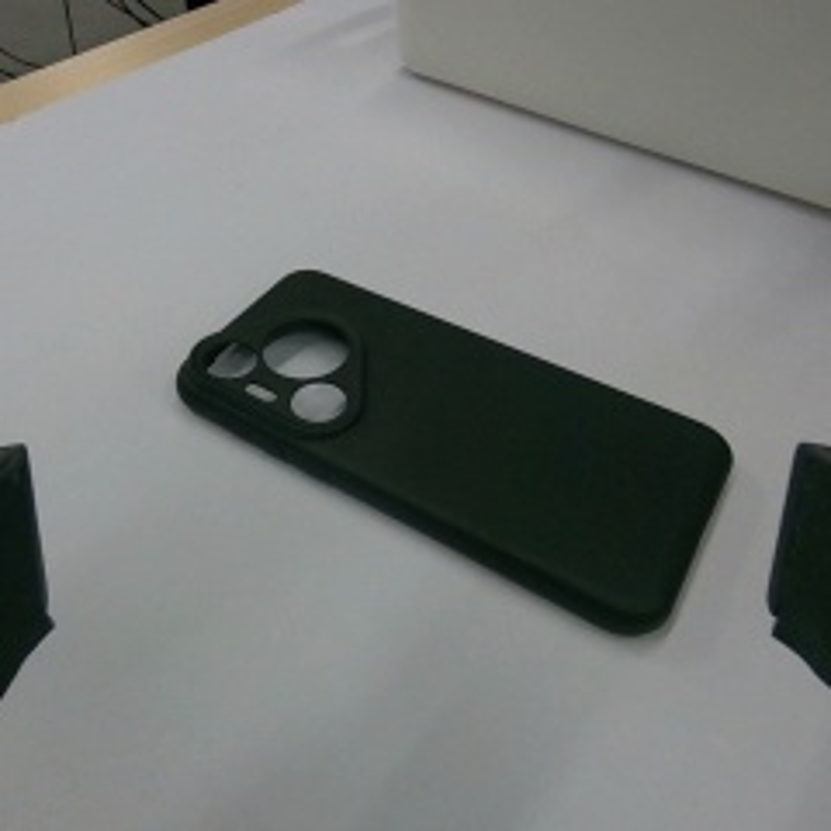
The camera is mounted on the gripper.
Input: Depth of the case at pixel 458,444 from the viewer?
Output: 22.9cm
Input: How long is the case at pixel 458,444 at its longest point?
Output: 16.5cm
